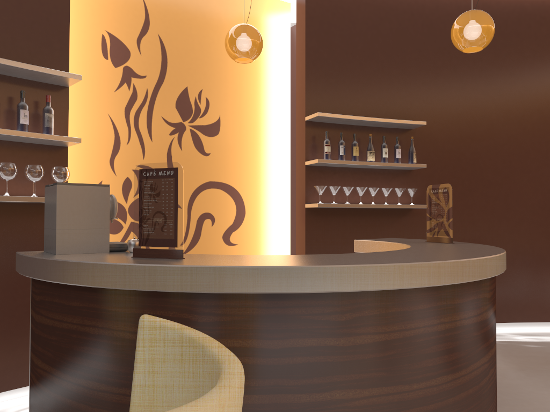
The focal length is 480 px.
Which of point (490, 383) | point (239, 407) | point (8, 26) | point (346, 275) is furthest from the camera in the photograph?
point (8, 26)

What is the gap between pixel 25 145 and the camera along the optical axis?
3321 millimetres

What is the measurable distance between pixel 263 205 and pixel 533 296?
321cm

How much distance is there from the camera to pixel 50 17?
3.45 meters

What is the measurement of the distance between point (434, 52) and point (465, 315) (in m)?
3.94

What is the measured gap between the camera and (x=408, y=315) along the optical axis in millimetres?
1915

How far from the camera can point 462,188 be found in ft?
17.4

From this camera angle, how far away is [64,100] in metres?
3.51

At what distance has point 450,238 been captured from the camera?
3.27m

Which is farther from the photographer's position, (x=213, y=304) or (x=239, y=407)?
(x=213, y=304)

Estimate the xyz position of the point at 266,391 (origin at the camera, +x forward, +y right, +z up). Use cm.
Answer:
(177, -3, -69)

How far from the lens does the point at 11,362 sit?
3.24m

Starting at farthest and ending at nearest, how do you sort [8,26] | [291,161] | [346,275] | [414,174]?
1. [291,161]
2. [414,174]
3. [8,26]
4. [346,275]

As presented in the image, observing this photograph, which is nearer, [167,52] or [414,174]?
[167,52]

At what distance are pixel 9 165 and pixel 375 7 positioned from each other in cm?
391

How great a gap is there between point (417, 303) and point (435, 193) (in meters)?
1.65

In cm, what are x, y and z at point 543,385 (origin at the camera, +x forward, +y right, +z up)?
(362, 204, -137)

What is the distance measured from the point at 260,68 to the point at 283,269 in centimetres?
404

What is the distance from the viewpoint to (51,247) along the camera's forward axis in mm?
2304

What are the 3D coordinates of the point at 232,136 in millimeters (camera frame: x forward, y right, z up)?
(5148, -462, 752)

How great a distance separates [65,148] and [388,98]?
129 inches

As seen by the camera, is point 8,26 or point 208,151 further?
point 208,151

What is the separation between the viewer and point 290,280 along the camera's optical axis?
68.3 inches
